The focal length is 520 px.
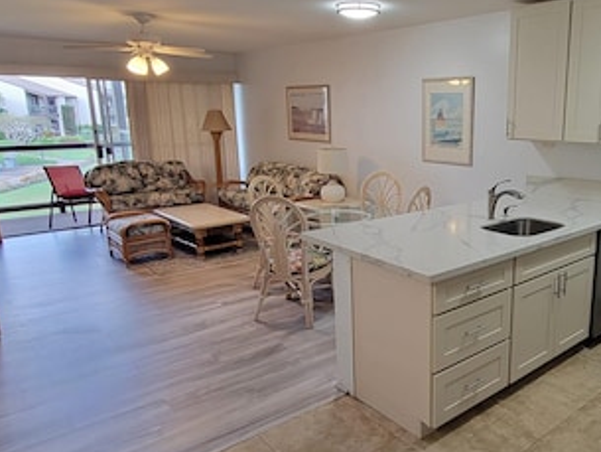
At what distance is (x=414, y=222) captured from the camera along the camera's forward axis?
9.94 feet

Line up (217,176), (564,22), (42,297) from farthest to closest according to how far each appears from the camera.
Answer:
1. (217,176)
2. (42,297)
3. (564,22)

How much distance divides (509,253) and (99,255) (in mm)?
4796

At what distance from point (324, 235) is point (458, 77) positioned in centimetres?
231

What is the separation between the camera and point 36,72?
6976 mm

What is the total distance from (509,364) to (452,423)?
0.43 meters

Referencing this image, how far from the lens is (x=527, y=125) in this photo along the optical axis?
344cm

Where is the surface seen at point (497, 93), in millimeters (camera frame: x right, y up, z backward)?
(1573, 1060, -3927)

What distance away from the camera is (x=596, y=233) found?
2.85 metres

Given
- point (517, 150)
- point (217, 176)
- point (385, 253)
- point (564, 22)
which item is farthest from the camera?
point (217, 176)

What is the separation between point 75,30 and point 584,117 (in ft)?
16.4

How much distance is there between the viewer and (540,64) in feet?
10.7

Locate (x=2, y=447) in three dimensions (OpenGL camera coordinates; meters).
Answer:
(-1.29, -1.00, -2.79)

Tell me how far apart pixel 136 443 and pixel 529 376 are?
79.6 inches

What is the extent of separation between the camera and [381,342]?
254 cm

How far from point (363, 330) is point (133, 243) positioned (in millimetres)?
3590

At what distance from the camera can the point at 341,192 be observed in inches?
228

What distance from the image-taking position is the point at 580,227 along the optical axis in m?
2.70

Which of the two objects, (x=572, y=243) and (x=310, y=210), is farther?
(x=310, y=210)

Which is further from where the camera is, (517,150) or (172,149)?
(172,149)

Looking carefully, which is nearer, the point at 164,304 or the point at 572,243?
the point at 572,243

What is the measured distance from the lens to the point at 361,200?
18.3ft

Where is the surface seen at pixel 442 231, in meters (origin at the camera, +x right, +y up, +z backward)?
(0.79, -0.03, -2.79)
